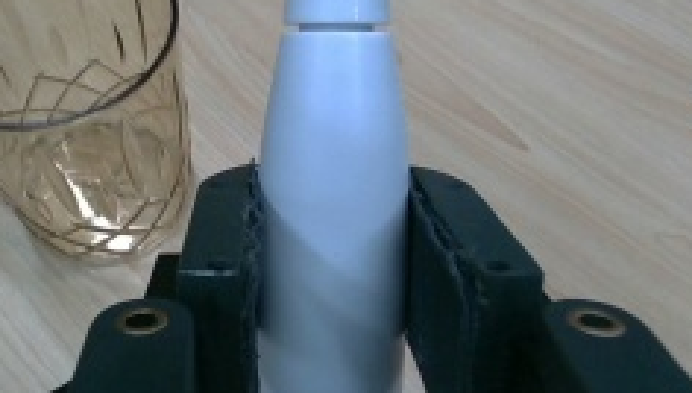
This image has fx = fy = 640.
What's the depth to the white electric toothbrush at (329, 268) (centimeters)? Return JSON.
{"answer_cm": 9.1}
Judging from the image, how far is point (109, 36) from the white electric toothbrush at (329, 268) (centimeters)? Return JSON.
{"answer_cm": 17.6}
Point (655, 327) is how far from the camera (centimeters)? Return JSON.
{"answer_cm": 26.4}
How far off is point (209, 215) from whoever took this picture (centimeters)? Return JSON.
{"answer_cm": 8.6}
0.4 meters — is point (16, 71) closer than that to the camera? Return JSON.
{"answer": true}
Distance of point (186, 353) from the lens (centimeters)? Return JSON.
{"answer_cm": 6.4}
